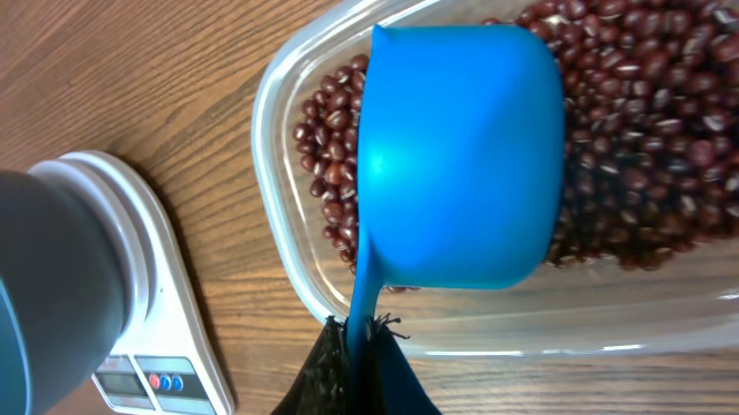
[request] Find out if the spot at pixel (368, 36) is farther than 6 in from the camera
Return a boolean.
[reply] false
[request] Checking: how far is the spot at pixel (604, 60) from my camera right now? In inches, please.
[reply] 4.6 in
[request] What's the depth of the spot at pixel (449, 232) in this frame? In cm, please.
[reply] 9.4 cm
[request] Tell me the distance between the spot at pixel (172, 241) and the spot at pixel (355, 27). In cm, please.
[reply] 21.0 cm
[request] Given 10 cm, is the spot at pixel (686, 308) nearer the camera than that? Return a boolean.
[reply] false
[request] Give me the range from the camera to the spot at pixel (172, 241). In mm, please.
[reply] 259 mm
